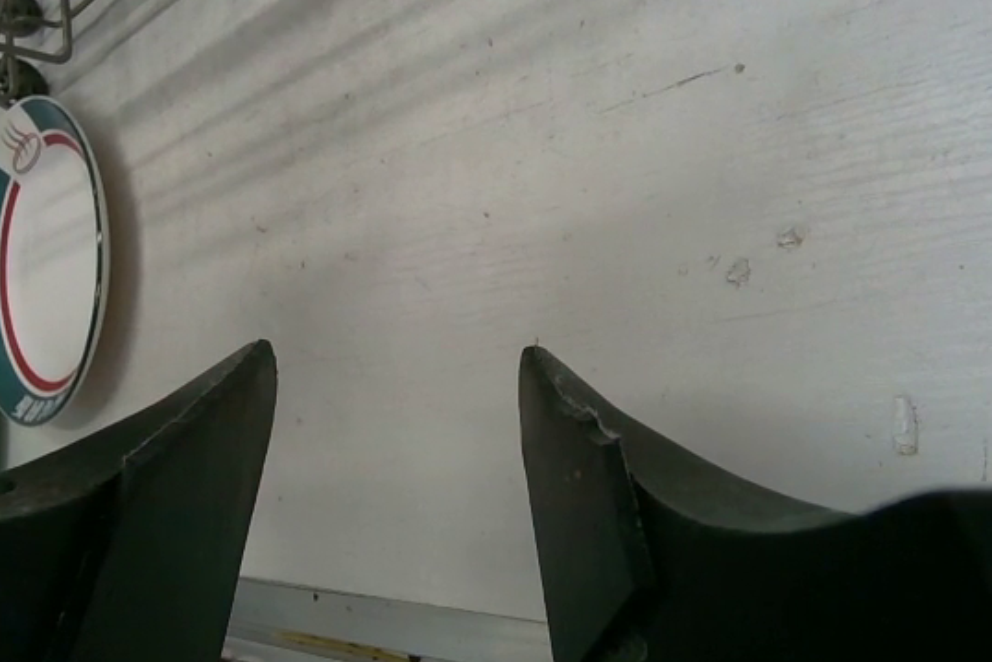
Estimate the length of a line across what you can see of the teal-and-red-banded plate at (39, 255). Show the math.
True size ~ 19.6 cm
Edges: (36, 96), (36, 423)
Apparent size = 423 - 96 = 327 px
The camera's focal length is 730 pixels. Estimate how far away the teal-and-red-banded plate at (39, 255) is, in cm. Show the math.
Depth = focal length * true size / apparent size = 730 * 19.6 / 327 = 43.8 cm
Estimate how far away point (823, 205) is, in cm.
17.9
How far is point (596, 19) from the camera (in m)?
0.220
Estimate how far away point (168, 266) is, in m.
0.376
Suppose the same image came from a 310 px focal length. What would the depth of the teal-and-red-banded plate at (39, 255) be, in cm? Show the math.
Depth = focal length * true size / apparent size = 310 * 19.6 / 327 = 18.6 cm
